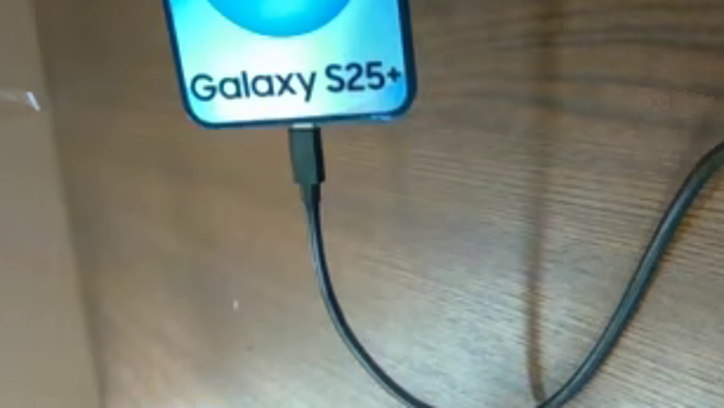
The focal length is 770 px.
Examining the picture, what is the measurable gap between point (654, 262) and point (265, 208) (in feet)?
0.876

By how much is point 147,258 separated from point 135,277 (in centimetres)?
4.9

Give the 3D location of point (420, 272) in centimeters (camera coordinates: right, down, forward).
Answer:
(2.5, 2.8, 31.7)

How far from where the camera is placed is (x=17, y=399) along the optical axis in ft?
2.989

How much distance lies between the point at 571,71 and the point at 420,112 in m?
0.082

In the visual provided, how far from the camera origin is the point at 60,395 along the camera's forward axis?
0.935 meters

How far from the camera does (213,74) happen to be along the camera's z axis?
24.8 cm

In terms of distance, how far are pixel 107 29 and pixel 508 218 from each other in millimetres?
481

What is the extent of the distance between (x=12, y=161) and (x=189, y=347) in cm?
39.2

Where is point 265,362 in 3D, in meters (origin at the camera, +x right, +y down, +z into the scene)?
(-0.056, 0.095, 0.483)

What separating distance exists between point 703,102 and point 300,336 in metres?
0.289

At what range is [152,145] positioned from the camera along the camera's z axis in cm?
59.9

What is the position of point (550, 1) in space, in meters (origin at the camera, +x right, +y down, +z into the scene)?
(0.058, -0.062, 0.227)

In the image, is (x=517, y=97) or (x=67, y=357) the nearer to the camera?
(x=517, y=97)

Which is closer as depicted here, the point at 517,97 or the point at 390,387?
the point at 517,97

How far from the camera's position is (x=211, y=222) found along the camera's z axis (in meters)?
0.519

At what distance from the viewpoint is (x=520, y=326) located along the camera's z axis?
269 mm

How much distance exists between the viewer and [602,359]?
23.6 cm

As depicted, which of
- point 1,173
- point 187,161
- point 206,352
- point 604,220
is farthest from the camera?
point 1,173

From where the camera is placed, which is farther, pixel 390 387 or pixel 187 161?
pixel 187 161

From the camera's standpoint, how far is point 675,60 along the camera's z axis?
19.3cm

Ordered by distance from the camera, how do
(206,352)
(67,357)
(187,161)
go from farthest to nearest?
(67,357), (206,352), (187,161)

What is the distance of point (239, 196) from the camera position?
1.547ft
